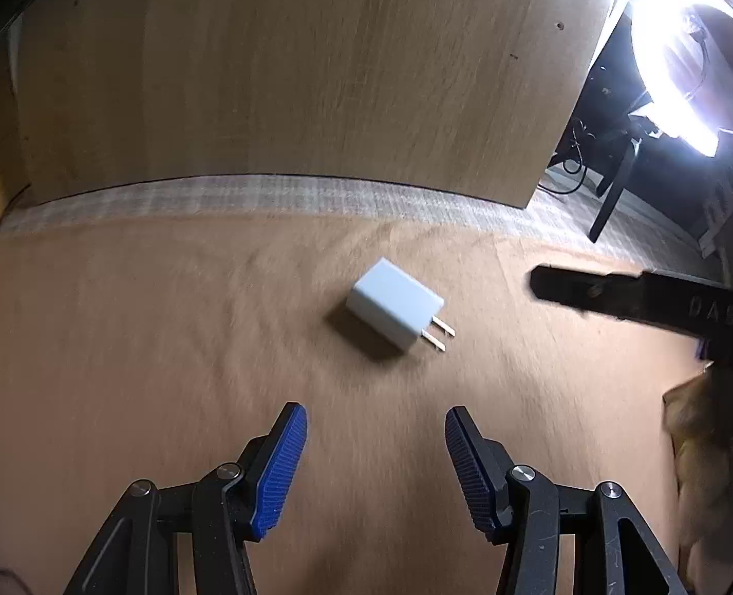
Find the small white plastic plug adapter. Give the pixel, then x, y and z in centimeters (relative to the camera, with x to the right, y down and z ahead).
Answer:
[394, 311], at (1.5, 0.7, 16.8)

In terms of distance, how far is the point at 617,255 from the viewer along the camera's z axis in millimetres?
328

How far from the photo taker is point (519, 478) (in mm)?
66

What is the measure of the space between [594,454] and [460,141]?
27.4 centimetres

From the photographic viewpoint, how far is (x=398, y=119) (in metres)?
0.22

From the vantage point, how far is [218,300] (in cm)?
17.6

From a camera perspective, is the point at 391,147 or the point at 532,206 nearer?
the point at 391,147

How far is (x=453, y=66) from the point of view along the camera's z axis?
0.19 meters

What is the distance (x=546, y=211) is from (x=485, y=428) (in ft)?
0.91

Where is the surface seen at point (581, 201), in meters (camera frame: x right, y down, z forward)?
(0.317, -0.153, 0.380)

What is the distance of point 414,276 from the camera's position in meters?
0.22

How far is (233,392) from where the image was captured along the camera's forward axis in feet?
0.49

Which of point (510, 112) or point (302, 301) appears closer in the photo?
point (302, 301)

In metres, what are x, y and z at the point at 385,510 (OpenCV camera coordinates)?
(0.009, 0.105, 0.131)

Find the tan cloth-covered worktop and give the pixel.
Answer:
(169,337)

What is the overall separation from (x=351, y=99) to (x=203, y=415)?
0.23m

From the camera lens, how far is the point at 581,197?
389 millimetres

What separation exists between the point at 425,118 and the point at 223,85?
0.522 feet

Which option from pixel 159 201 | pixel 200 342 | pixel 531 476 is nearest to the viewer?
pixel 531 476

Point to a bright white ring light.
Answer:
(709, 64)
